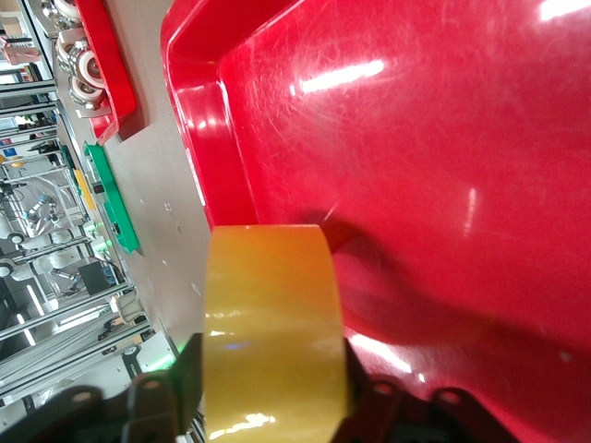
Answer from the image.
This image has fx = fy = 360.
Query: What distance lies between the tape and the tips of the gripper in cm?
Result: I estimate 5.3 cm.
